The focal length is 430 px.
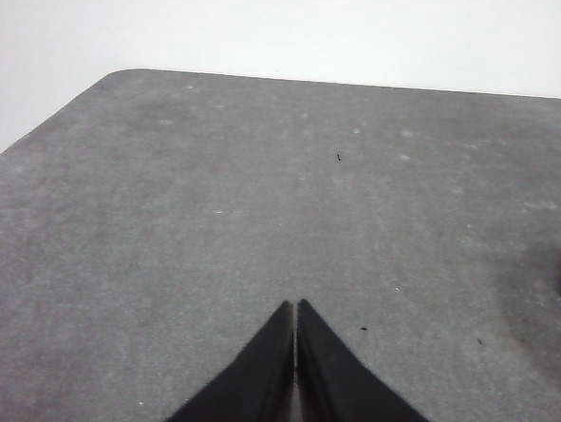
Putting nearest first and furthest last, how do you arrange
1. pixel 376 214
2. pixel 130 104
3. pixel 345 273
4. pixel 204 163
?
1. pixel 345 273
2. pixel 376 214
3. pixel 204 163
4. pixel 130 104

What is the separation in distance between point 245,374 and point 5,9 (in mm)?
779

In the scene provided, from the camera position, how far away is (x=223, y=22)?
664 mm

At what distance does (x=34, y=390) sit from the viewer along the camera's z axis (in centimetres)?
23.0

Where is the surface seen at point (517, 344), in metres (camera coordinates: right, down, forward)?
(0.149, 0.084, 0.268)

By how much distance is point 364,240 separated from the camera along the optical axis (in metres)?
0.350

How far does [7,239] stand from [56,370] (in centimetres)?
13.9

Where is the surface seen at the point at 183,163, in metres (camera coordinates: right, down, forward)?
(-0.100, -0.050, 0.449)

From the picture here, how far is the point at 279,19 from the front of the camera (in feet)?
2.163

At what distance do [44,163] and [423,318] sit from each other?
37.9 centimetres

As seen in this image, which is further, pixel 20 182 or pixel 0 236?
pixel 20 182

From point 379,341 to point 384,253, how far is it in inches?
3.54

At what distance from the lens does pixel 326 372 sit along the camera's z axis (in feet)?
0.273

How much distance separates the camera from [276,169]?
1.466 feet

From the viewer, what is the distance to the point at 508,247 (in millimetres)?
352

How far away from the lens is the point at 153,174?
1.393 feet

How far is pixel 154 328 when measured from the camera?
0.267 m

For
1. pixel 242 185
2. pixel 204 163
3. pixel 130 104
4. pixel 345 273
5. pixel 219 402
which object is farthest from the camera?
pixel 130 104

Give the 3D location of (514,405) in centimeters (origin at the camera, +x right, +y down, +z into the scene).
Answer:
(12.8, 10.6, 23.2)

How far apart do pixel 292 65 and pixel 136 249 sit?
1.540 ft

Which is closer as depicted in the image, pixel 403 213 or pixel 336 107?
pixel 403 213

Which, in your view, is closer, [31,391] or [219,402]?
[219,402]

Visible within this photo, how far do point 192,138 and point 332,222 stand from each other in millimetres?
217
